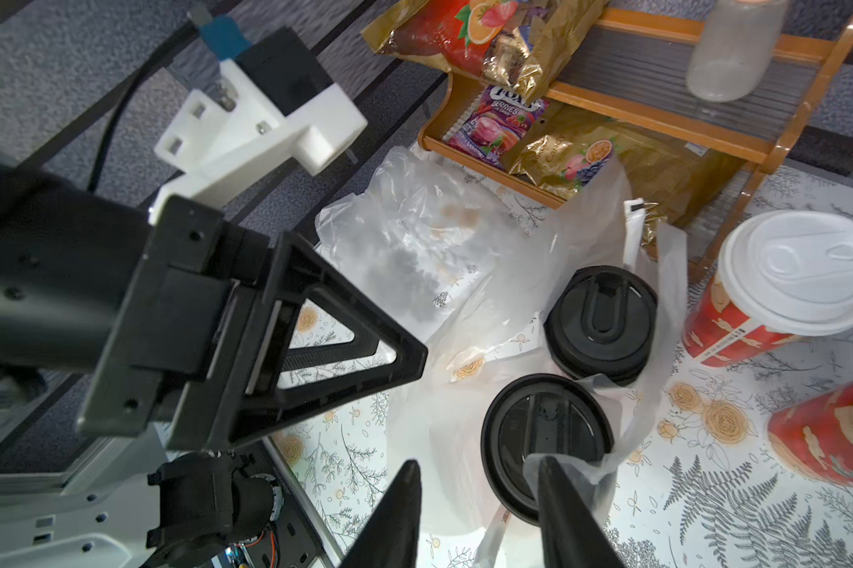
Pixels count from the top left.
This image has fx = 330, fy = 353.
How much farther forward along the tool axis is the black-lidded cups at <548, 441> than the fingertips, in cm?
8.7
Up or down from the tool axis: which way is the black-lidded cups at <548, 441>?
down
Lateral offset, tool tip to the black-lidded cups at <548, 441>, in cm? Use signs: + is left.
-4.5
